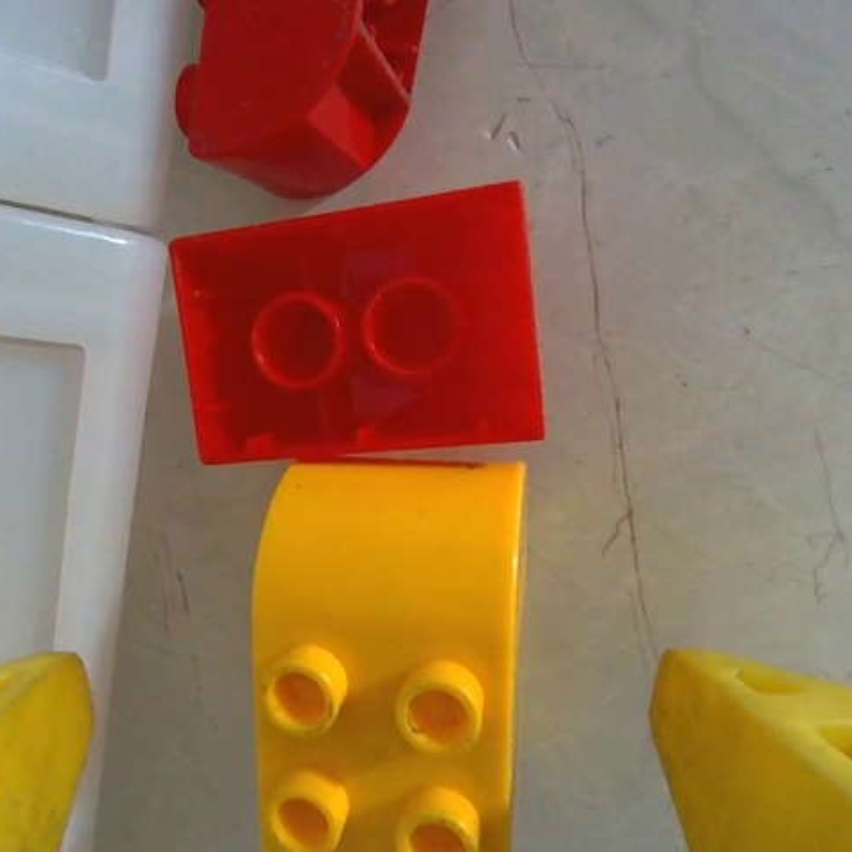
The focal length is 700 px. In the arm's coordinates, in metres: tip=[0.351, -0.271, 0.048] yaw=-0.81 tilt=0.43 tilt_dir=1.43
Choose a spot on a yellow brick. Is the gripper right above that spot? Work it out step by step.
Yellow brick: pixel (393, 604)
Going straight down, the gripper lands at: (370, 692)
Offset right in the image: about 0.005 m
Offset up in the image: about 0.017 m
Image right, in the arm's axes = (cos(yaw), sin(yaw)) = (cos(-0.81), sin(-0.81)) = (0.689, -0.724)
Image up, in the arm's axes = (-sin(yaw), cos(yaw)) = (0.724, 0.689)
Move = offset right * image right + offset up * image up = 0.005 * (0.689, -0.724) + 0.017 * (0.724, 0.689) = (0.016, 0.008) m
New position = tip + move = (0.351, -0.271) + (0.016, 0.008) = (0.367, -0.263) m
Length of the move = sqrt(0.016^2 + 0.008^2) = 0.018 m
Lined up (within 0.02 m)? 0.018 < 0.02, so yes
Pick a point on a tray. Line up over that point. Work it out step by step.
Tray: pixel (2, 320)
Going straight down, the gripper lands at: (370, 692)
Offset right in the image: about -0.041 m
Offset up in the image: about 0.050 m
Image right, in the arm's axes = (cos(yaw), sin(yaw)) = (cos(-0.81), sin(-0.81)) = (0.689, -0.724)
Image up, in the arm's axes = (-sin(yaw), cos(yaw)) = (0.724, 0.689)
Move = offset right * image right + offset up * image up = -0.041 * (0.689, -0.724) + 0.050 * (0.724, 0.689) = (0.008, 0.064) m
New position = tip + move = (0.351, -0.271) + (0.008, 0.064) = (0.359, -0.207) m
Length of the move = sqrt(0.008^2 + 0.064^2) = 0.064 m
Lined up to begin with (within 0.02 m)? 0.064 >= 0.02, so no
